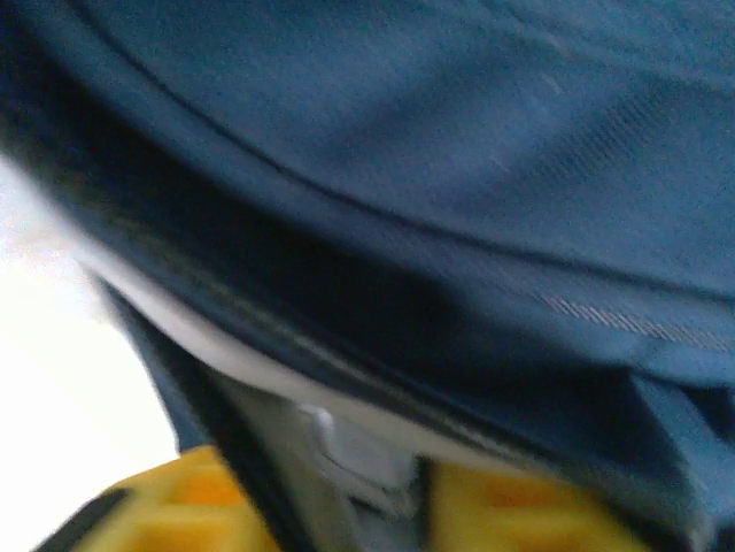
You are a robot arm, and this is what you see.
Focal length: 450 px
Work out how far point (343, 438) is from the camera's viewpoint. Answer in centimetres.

6.9 centimetres.

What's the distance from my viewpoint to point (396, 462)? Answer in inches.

2.7 inches.

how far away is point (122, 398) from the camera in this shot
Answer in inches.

5.0 inches.

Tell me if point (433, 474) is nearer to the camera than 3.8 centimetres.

No.

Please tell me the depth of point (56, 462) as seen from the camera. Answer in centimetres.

12.3 centimetres.

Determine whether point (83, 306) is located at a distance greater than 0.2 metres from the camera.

No.

